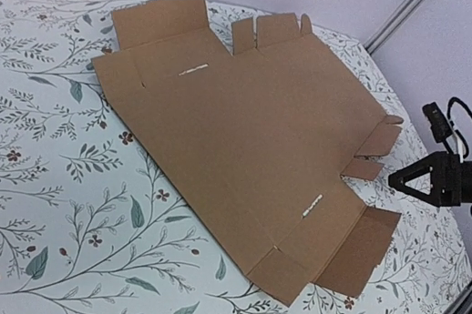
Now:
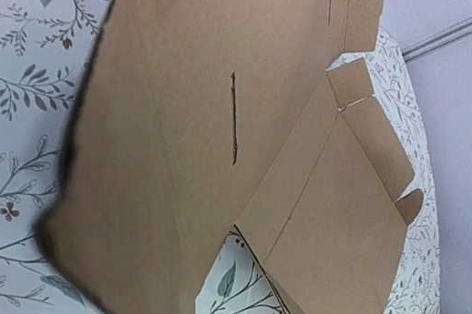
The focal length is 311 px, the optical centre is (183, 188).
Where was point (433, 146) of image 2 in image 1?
[417, 117]
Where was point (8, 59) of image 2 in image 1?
[67, 143]
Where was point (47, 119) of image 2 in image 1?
[105, 177]
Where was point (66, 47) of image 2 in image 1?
[103, 127]
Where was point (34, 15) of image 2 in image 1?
[74, 109]
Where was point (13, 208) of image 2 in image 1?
[97, 238]
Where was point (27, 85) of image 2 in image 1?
[85, 157]
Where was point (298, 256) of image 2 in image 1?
[307, 233]
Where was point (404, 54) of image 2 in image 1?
[367, 47]
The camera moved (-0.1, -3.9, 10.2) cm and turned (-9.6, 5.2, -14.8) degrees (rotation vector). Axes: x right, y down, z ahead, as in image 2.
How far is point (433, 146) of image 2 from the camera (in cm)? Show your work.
Same point in image 1: (417, 117)
Lens distortion: too large to triangulate
Depth by eye ≈ 59.2 cm
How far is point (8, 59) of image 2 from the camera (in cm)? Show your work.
Same point in image 1: (67, 143)
Lens distortion: too large to triangulate
Depth by eye ≈ 19.2 cm
